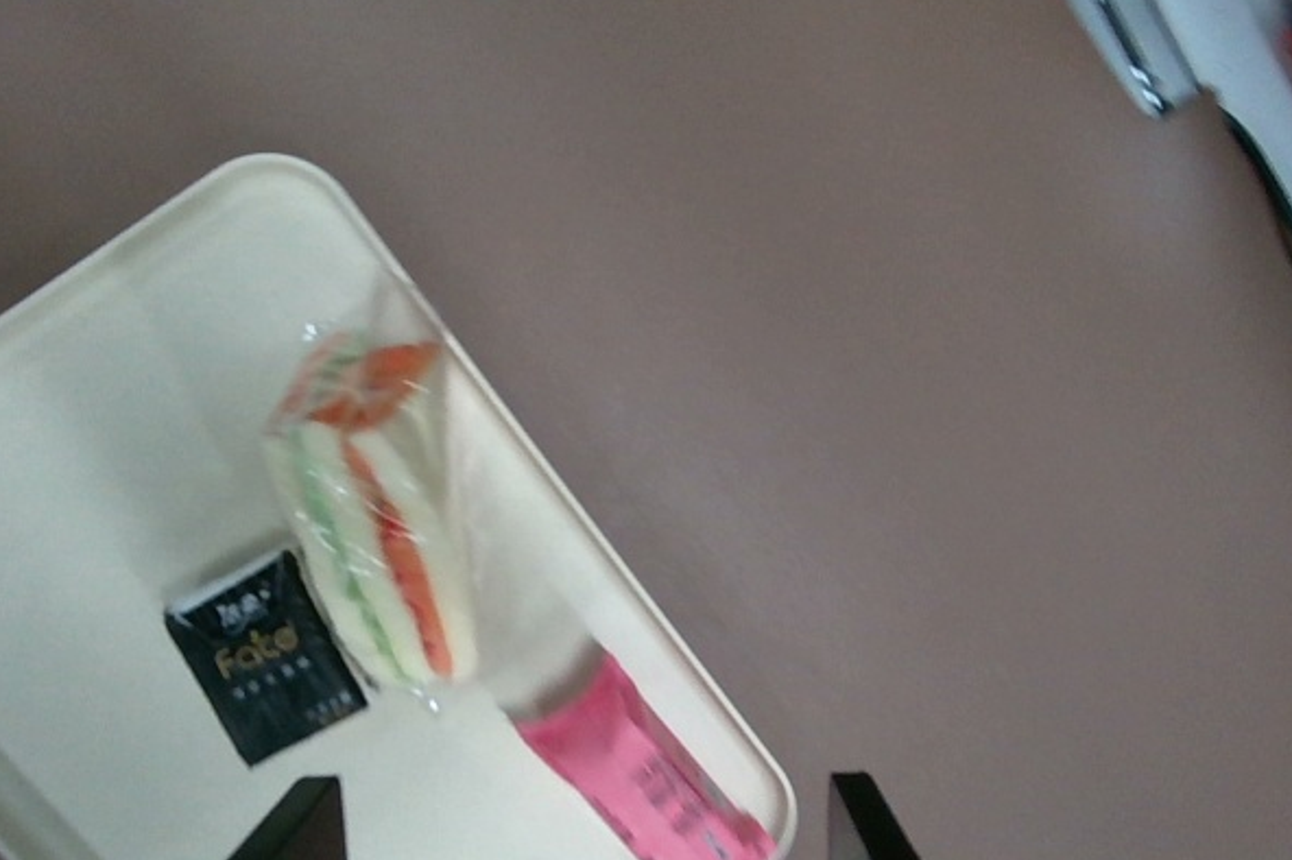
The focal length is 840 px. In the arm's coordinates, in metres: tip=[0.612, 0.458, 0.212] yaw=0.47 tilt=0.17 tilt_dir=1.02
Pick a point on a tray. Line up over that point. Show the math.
Tray: pixel (101, 415)
Going straight down, the gripper lands at: (555, 597)
Offset right in the picture ≈ -0.183 m
Offset up in the picture ≈ 0.083 m
Picture right, in the arm's axes = (cos(yaw), sin(yaw)) = (cos(0.47), sin(0.47)) = (0.892, 0.453)
Picture up, in the arm's axes = (-sin(yaw), cos(yaw)) = (-0.453, 0.892)
Move = offset right · picture right + offset up · picture up = -0.183 · (0.892, 0.453) + 0.083 · (-0.453, 0.892) = (-0.201, -0.009) m
Target = tip + move = (0.612, 0.458) + (-0.201, -0.009) = (0.411, 0.449) m
Length of the move = √((-0.201)² + (-0.009)²) = 0.201 m
Lined up to begin with (within 0.02 m)? 0.201 ≥ 0.02, so no
